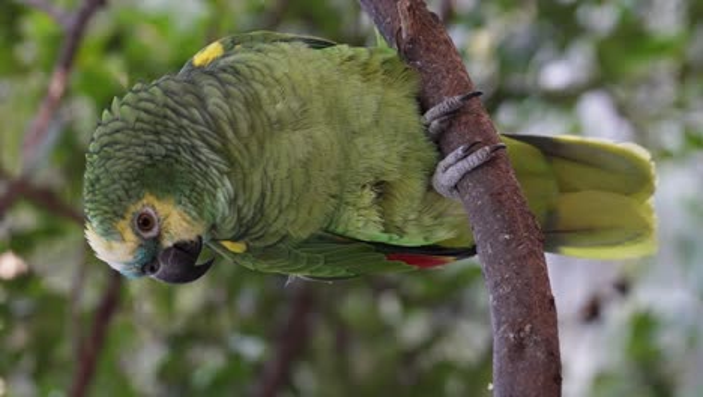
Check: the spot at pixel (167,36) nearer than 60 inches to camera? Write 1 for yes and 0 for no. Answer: 1
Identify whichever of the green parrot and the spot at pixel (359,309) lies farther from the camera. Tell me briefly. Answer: It would be the spot at pixel (359,309).
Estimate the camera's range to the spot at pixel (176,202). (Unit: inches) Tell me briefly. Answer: I'd estimate 25.4 inches.
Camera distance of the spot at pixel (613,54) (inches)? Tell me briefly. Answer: Approximately 36.4 inches.
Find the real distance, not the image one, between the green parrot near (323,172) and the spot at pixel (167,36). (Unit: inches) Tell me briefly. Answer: The distance is about 11.3 inches.
